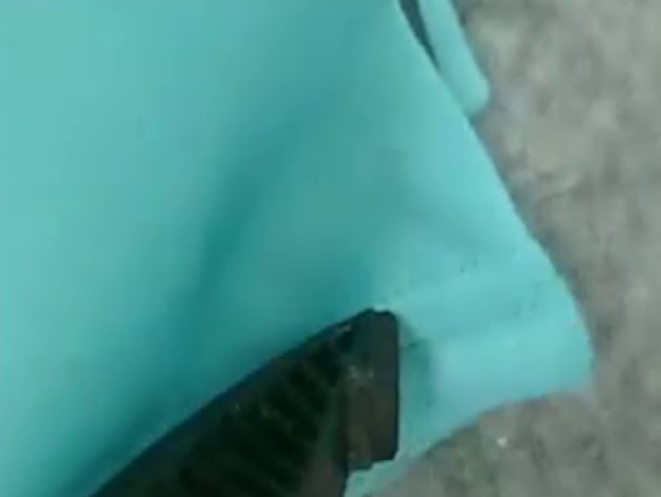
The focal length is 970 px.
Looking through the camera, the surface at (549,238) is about 12.2 centimeters away.
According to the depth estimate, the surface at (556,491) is 13.2 centimeters from the camera.
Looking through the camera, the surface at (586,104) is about 11.7 centimeters away.
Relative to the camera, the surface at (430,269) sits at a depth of 12.3 centimeters.
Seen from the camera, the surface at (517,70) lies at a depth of 11.6 centimeters.
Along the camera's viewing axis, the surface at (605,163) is 11.9 centimeters out.
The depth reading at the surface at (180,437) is 10.7 centimeters.
